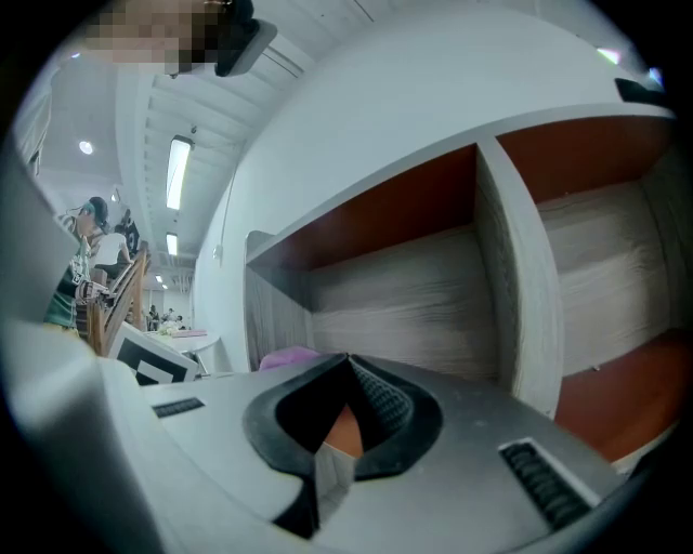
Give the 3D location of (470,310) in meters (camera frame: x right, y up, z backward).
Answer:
(0.146, -0.045, -0.164)

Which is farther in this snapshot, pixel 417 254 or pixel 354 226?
pixel 417 254

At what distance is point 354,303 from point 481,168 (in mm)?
235

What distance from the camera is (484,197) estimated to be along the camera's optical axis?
0.092m

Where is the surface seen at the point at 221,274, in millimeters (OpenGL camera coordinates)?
(-832, -14, -919)

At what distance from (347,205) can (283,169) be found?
1.784ft

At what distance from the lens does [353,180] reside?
0.297 metres

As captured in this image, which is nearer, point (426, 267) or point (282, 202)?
point (426, 267)

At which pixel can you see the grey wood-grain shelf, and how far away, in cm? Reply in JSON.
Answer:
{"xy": [406, 299], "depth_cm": 21.5}

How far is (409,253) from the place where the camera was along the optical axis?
0.219m

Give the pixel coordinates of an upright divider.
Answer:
(522, 291)

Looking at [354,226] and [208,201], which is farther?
[208,201]

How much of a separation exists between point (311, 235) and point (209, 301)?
162.2cm

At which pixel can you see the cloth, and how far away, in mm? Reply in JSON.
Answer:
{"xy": [284, 357], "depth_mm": 187}

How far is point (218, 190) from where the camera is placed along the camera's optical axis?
1.742 m

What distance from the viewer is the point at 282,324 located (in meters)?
0.267

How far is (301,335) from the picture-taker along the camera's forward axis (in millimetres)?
293

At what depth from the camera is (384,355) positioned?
0.223m

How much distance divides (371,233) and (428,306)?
119 mm

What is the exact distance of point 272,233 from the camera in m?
0.482
